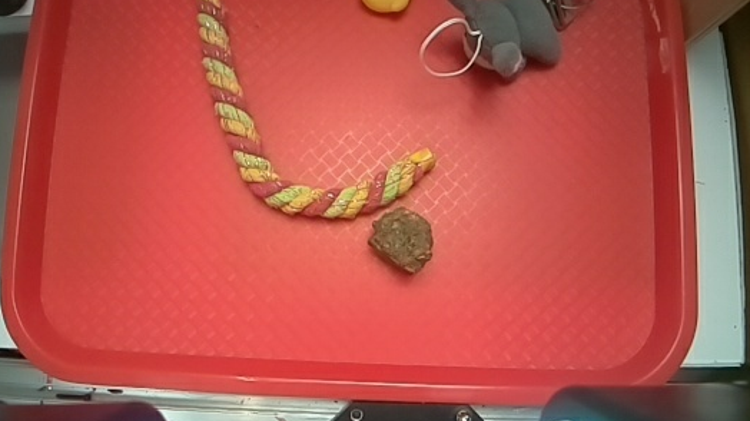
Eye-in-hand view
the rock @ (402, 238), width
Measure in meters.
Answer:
0.036 m
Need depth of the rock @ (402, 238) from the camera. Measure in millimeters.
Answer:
261 mm
